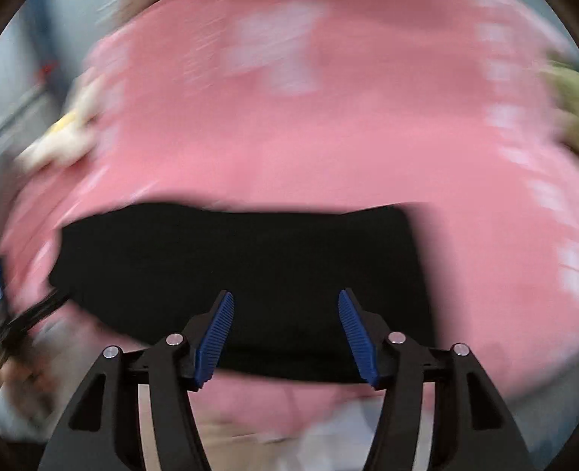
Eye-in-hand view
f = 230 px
[request] Find the depth of point (x=166, y=215). Use inches. Use a full sentence.
[reply] Point (x=166, y=215) lies at roughly 13.0 inches from the camera.
[request] Which is the closer of the two, point (x=248, y=185) or point (x=273, y=272)? Use a full sentence.
[reply] Of point (x=248, y=185) and point (x=273, y=272), the lower depth value goes to point (x=273, y=272).
[request] Distance of point (x=370, y=348) from the lens? Use inches. Use a full sentence.
[reply] Measured from the camera, point (x=370, y=348) is 2.9 inches away.
[request] distance camera point (x=207, y=336)
Use inches. Use a full sentence.
[reply] The camera's distance to point (x=207, y=336) comes out to 3.1 inches.
[request] I need the actual distance from point (x=248, y=185) to point (x=220, y=148), not the on-screen one. Use inches. Use a full sentence.
[reply] The distance from point (x=248, y=185) to point (x=220, y=148) is 7.6 inches.
